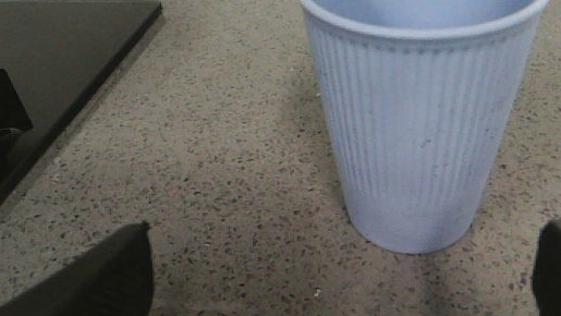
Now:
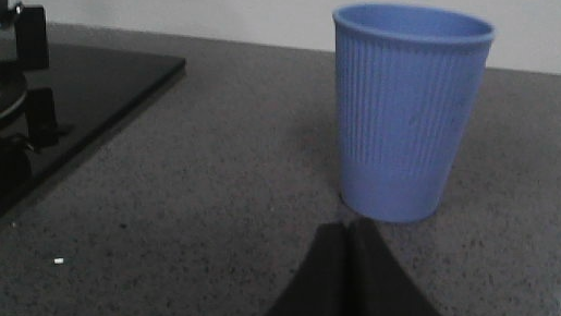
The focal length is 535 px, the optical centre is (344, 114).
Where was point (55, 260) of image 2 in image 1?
out of view
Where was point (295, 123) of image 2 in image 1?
[293, 88]
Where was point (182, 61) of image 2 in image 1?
[157, 8]
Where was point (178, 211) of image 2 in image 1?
hidden
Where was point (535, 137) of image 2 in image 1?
out of view
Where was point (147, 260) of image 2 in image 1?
out of view
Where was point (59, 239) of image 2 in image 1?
out of view
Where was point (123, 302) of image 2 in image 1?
out of view
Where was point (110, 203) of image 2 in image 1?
[57, 256]
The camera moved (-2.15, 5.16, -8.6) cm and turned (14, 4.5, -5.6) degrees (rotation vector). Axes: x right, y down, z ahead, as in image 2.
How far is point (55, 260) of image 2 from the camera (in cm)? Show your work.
In image 1: out of view, so can't triangulate
Estimated depth ≈ 23.6 cm
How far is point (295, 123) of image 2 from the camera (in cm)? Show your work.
In image 1: (293, 88)
Lens distortion: small
Without the rotation = (293, 88) rotated by (-14, -4.5, 5.6) degrees = (245, 213)
Parallax in y = 213 - 123 = 90 px
Pixels from centre = 213 - 114 = 99 px
Depth = (focal length · move down - pixels from centre · move ahead) / parallax = (535 · 5.16 - 99 · (-8.6)) / 90 = (2760.6 - (-851.4)) / 90 = 3612 / 90 = 40.1 cm
